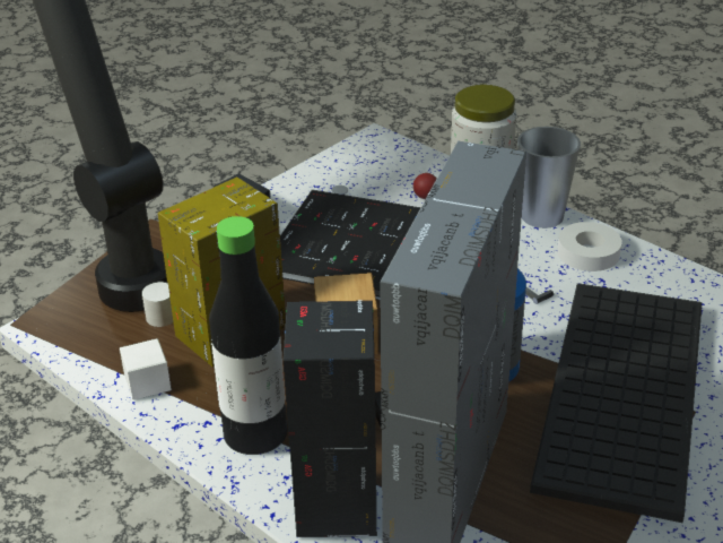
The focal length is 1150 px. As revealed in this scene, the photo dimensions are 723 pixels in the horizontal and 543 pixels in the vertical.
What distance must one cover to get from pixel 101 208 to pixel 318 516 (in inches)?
15.66

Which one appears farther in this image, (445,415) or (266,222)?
(266,222)

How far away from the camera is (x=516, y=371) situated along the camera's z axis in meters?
1.129

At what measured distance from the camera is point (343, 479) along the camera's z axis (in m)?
0.928

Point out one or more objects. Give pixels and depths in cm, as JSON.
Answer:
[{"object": "bottle", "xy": [246, 346], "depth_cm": 97.4}, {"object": "box", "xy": [331, 416], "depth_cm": 88.8}, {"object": "cup", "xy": [547, 173], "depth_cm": 128.6}]

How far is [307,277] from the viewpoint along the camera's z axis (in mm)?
1255

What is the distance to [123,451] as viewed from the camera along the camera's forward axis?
226.3cm

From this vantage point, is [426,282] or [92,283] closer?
[426,282]

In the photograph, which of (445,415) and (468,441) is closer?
(445,415)

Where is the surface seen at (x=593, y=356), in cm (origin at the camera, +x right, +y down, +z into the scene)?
(22.7, 8.4, 112.8)

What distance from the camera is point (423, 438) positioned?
0.857 meters

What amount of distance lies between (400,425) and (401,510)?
92 mm

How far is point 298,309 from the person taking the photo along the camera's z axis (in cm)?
90.2

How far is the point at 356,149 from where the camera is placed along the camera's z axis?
1492mm

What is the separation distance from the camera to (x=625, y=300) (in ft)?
3.928

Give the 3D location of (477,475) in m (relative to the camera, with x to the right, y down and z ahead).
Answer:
(0.099, 0.174, 0.984)

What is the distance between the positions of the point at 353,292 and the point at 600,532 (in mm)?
338

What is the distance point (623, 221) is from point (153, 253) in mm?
1883
